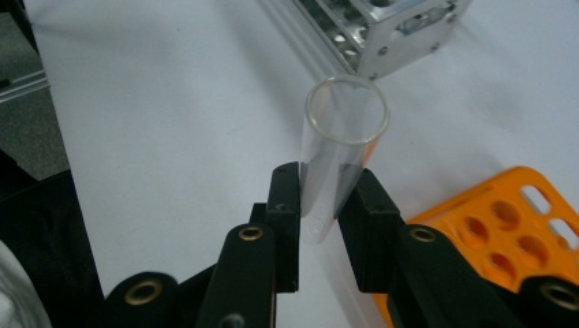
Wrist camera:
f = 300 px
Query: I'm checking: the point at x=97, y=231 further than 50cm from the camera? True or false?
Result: False
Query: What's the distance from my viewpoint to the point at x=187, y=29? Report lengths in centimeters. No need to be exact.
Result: 30
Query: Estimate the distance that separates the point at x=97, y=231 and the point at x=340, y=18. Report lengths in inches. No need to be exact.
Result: 10
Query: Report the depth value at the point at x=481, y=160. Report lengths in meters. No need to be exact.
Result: 0.24
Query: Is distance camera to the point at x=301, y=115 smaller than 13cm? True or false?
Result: False
